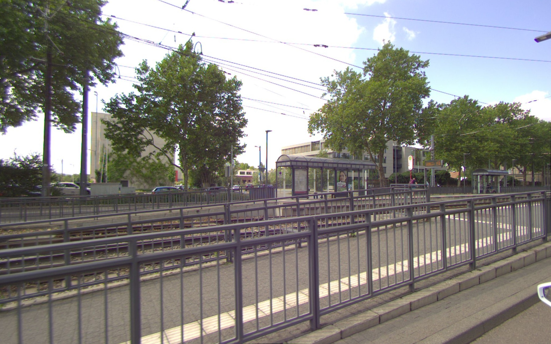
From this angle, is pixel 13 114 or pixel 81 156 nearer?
pixel 81 156

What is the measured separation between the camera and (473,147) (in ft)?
151

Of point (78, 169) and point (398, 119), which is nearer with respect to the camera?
point (78, 169)

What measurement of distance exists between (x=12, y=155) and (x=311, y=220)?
21.1 metres

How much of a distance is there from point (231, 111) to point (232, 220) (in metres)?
17.4

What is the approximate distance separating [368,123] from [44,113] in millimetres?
33920

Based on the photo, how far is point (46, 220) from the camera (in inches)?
397

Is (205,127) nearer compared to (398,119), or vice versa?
(205,127)

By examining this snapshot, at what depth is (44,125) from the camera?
65.4ft

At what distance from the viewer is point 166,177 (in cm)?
6295

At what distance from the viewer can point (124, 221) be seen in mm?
10271

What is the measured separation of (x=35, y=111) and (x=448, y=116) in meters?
55.2

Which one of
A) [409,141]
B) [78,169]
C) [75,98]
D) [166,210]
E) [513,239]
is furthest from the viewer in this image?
[409,141]

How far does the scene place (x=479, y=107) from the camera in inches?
1979

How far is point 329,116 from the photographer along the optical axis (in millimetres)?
35105

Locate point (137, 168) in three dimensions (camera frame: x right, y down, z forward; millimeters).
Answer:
(-29614, -1030, 59660)

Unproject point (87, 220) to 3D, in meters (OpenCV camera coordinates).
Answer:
(-7.22, 1.68, 10.72)

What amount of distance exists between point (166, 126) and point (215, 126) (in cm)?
531

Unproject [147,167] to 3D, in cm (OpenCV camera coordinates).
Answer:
(-2798, -138, 6095)

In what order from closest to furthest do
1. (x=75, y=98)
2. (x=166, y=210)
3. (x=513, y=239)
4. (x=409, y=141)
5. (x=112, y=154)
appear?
1. (x=513, y=239)
2. (x=166, y=210)
3. (x=75, y=98)
4. (x=409, y=141)
5. (x=112, y=154)

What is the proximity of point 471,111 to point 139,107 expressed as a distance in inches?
2057

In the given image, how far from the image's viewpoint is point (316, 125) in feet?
133

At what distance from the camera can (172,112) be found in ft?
83.9
